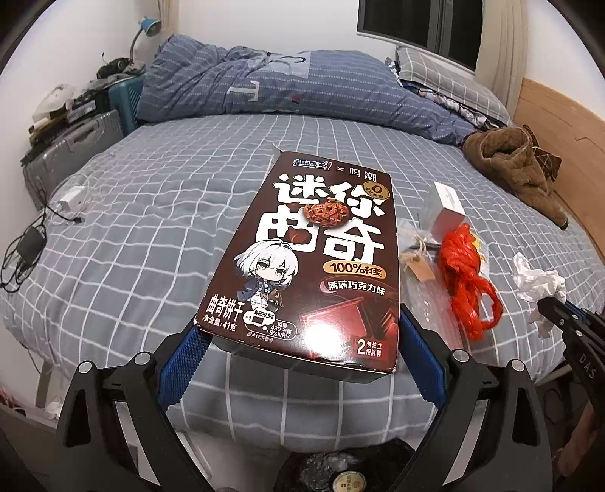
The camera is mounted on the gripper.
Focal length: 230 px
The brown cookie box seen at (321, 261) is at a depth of 11 centimetres.
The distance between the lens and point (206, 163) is 45 centimetres.
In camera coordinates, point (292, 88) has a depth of 71 centimetres.
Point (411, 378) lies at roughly 17 centimetres from the camera.
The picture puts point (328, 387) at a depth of 17 centimetres.
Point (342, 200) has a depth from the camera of 14 centimetres.
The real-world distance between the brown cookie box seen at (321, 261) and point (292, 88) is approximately 84 centimetres.
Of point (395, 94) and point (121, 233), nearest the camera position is point (121, 233).
